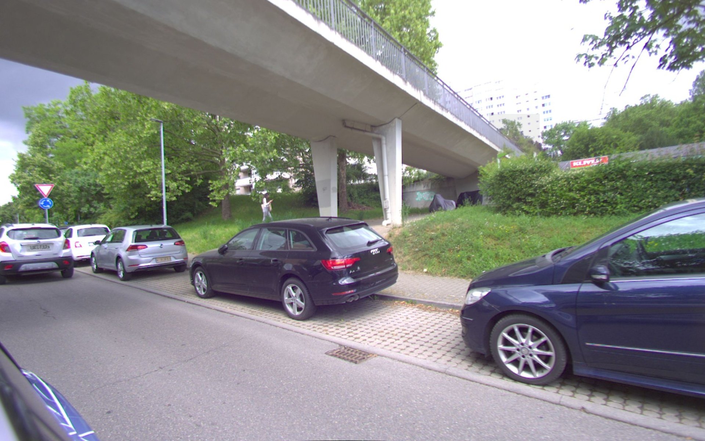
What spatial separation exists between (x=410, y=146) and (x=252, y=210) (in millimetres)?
16142

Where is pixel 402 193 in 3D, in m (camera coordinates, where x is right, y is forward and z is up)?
(2.05, 13.61, 0.95)

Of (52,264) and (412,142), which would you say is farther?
(412,142)

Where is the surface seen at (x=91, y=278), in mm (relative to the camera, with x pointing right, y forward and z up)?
(-7634, 10939, -1721)

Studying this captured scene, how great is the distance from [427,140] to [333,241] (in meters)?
12.5

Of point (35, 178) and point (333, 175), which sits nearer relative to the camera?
point (333, 175)

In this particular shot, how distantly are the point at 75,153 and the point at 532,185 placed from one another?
34.2 m

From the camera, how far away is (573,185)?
27.5 ft

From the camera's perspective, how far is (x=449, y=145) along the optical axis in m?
18.4

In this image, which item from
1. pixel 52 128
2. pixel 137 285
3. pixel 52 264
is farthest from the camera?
pixel 52 128

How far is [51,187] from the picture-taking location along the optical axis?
20.7 meters

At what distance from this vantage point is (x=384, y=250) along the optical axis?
5.65 m

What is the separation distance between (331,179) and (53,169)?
18.1 meters

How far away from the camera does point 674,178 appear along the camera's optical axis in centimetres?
728

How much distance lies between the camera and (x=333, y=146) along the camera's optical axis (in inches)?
593

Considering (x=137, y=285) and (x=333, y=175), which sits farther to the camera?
(x=333, y=175)

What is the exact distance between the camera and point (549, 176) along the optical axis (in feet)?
28.7

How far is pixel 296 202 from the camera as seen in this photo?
3360 centimetres

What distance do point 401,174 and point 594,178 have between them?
261 inches

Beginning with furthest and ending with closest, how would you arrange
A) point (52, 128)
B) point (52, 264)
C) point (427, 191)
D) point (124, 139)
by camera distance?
1. point (52, 128)
2. point (427, 191)
3. point (124, 139)
4. point (52, 264)

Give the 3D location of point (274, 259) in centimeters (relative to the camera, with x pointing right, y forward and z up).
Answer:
(-114, 577, -61)

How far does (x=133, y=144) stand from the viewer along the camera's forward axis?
20761 mm

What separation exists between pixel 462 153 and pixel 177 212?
2133cm
